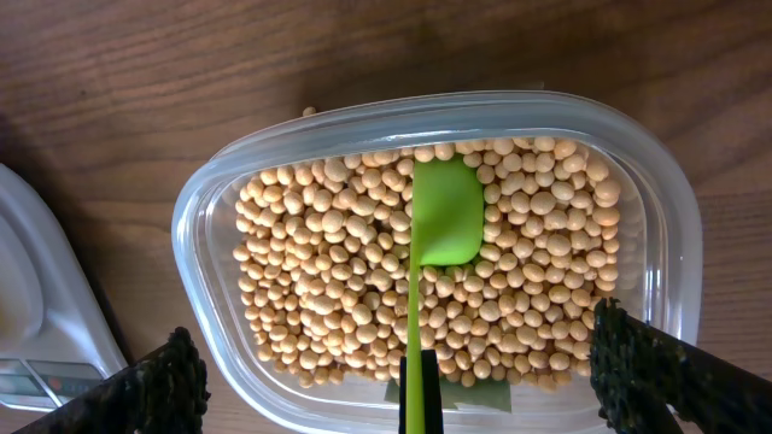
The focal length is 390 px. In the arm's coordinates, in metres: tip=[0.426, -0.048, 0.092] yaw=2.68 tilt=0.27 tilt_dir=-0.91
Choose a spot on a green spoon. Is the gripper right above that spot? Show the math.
Green spoon: at (449, 218)
Spot straight below the gripper: (417, 269)
Gap right in the picture ≈ 0.011 m
Gap up in the picture ≈ 0.021 m
Picture right, in the arm's axes = (cos(yaw), sin(yaw)) = (cos(2.68), sin(2.68)) = (-0.895, 0.445)
Picture up, in the arm's axes = (-sin(yaw), cos(yaw)) = (-0.445, -0.895)
Move = gap right × picture right + gap up × picture up = 0.011 × (-0.895, 0.445) + 0.021 × (-0.445, -0.895) = (-0.019, -0.014) m
Goal = tip + move = (0.426, -0.048) + (-0.019, -0.014) = (0.407, -0.062) m
Distance to move = √((-0.019)² + (-0.014)²) = 0.024 m
Lined up (within 0.02 m)? 0.024 ≥ 0.02, so no
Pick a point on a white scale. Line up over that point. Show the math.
White scale: at (60, 353)
Spot straight below the gripper: (417, 269)
Gap right in the picture ≈ -0.253 m
Gap up in the picture ≈ -0.114 m
Picture right, in the arm's axes = (cos(yaw), sin(yaw)) = (cos(2.68), sin(2.68)) = (-0.895, 0.445)
Picture up, in the arm's axes = (-sin(yaw), cos(yaw)) = (-0.445, -0.895)
Move = gap right × picture right + gap up × picture up = -0.253 × (-0.895, 0.445) + (-0.114) × (-0.445, -0.895) = (0.277, -0.011) m
Goal = tip + move = (0.426, -0.048) + (0.277, -0.011) = (0.703, -0.059) m
Distance to move = √(0.277² + (-0.011)²) = 0.277 m
Lined up to begin with (within 0.02 m)? 0.277 ≥ 0.02, so no
